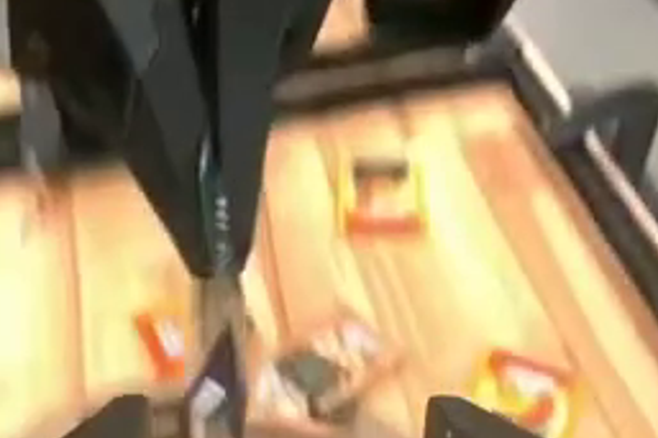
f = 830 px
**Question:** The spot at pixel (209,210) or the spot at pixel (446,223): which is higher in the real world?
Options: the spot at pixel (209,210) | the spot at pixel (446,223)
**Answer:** the spot at pixel (209,210)

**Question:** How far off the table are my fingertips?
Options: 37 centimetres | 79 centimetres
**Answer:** 37 centimetres

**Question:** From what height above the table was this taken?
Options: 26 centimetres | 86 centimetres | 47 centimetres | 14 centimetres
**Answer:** 47 centimetres

